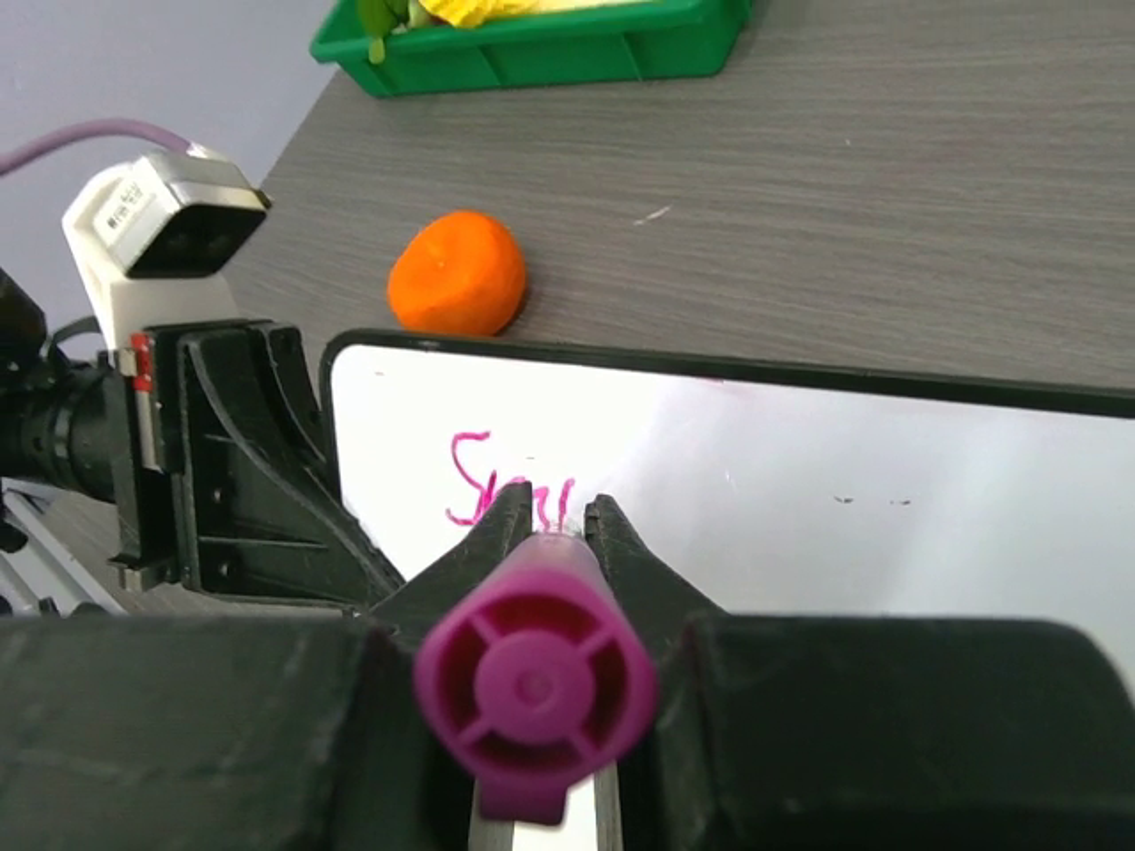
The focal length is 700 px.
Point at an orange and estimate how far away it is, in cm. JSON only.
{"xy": [458, 279], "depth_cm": 38.4}
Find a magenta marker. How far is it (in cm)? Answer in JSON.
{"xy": [534, 674], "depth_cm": 4.7}
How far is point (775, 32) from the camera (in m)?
0.425
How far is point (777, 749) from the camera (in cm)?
3.1
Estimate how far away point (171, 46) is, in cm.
59.2
